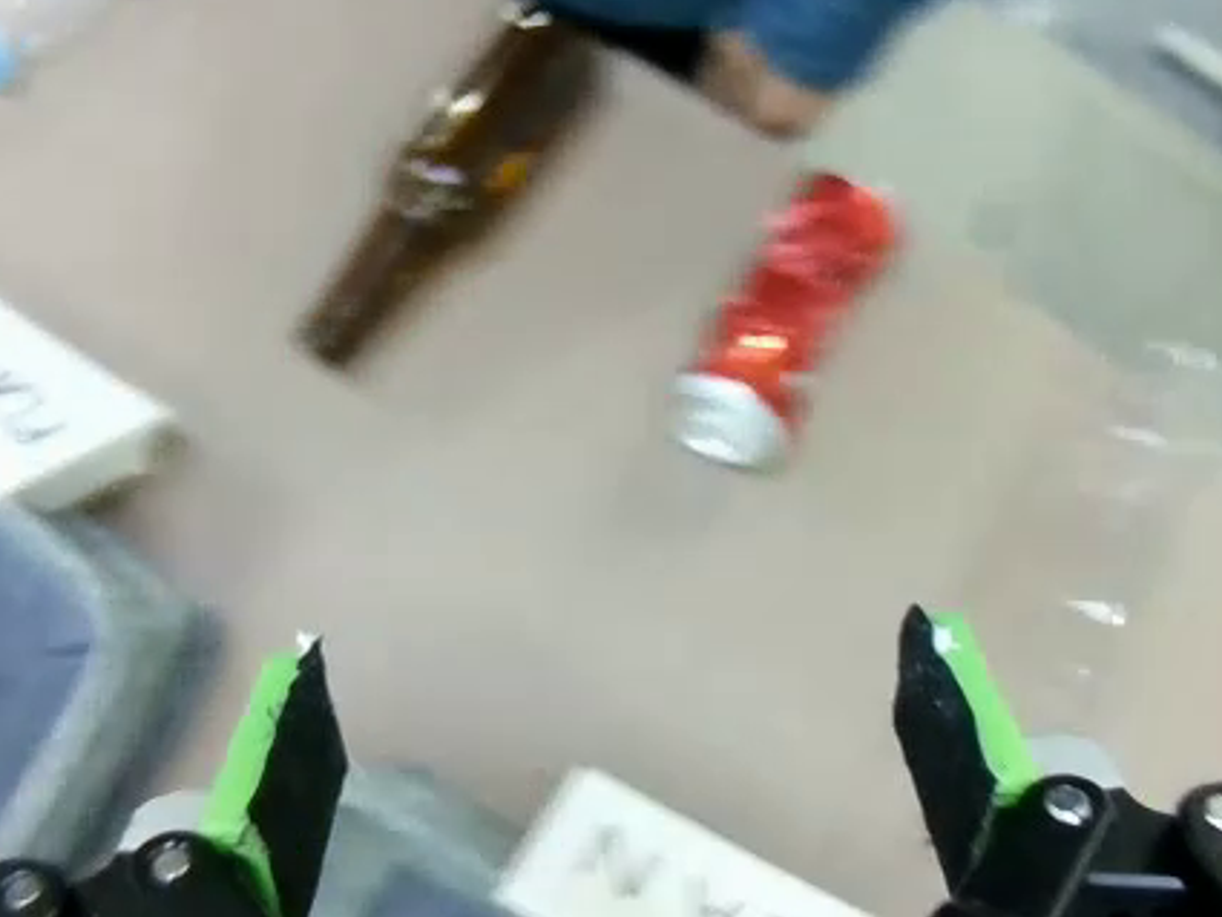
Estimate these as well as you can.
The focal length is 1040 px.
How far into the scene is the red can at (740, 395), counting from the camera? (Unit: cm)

41.5 cm from the camera.

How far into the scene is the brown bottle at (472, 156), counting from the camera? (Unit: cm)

45.2 cm from the camera.

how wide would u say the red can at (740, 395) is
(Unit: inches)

Something like 1.7 in.

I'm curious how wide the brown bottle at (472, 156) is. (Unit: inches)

Roughly 2.0 in.

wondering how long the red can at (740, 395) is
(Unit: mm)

Best guess, 137 mm.

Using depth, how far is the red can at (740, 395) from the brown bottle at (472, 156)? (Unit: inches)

I get 6.3 in.

